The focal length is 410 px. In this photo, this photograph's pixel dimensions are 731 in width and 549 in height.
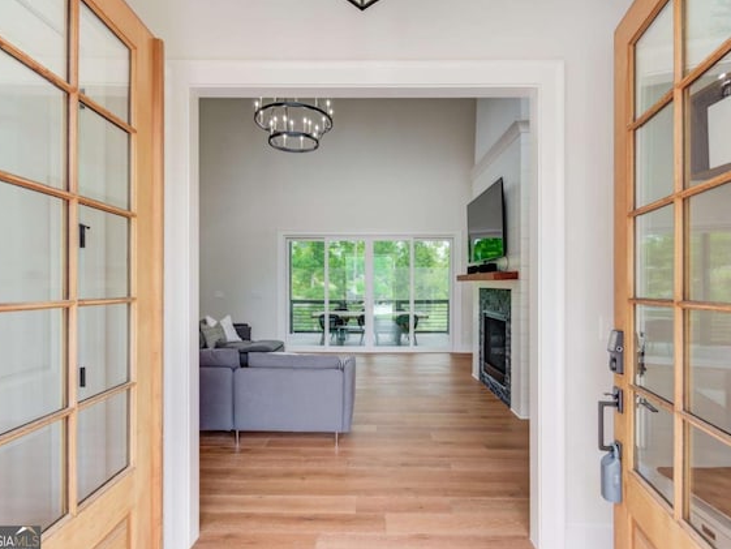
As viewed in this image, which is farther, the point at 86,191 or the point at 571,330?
the point at 571,330

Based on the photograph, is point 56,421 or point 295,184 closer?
point 56,421

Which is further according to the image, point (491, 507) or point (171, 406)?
point (491, 507)

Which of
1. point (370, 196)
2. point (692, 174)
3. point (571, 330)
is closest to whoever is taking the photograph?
point (692, 174)

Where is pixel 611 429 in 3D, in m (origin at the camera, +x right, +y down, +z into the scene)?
(1.18, 0.74, 1.95)

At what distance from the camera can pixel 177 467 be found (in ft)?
6.78

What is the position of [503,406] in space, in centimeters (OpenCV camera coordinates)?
(158, 150, 467)

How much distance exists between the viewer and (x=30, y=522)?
1.16 meters

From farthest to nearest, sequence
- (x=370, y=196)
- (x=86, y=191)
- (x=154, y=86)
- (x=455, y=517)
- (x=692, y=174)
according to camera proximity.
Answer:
(x=370, y=196), (x=455, y=517), (x=154, y=86), (x=86, y=191), (x=692, y=174)

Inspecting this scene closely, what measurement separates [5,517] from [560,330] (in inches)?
82.9

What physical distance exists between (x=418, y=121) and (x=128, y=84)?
23.8 ft

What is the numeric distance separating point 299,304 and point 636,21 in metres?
7.41

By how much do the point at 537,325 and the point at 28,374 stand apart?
197 cm

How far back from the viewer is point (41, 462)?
1177 mm

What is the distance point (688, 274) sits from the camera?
1.17m

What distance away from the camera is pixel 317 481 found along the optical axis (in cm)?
292

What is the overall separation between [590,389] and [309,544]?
1664mm

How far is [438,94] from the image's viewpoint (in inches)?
82.8

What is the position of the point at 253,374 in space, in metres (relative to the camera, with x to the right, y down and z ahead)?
(-0.97, 0.88, 3.64)

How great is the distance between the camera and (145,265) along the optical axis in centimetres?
158

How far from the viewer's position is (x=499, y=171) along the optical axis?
560cm

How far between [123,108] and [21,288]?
2.41ft

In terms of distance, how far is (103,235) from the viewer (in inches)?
56.7
